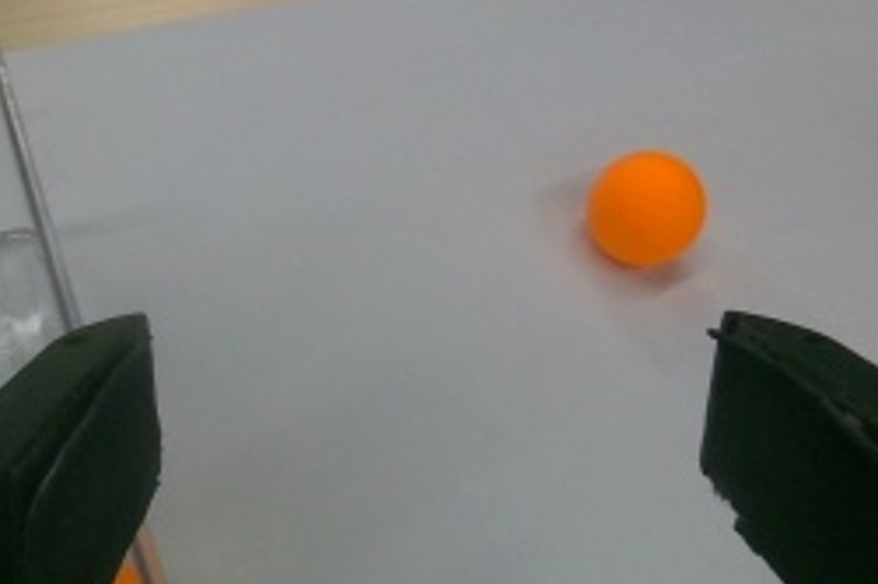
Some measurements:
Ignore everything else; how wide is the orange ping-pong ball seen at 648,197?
3.7 centimeters or so.
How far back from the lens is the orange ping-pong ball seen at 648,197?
It's about 25.2 centimeters away.
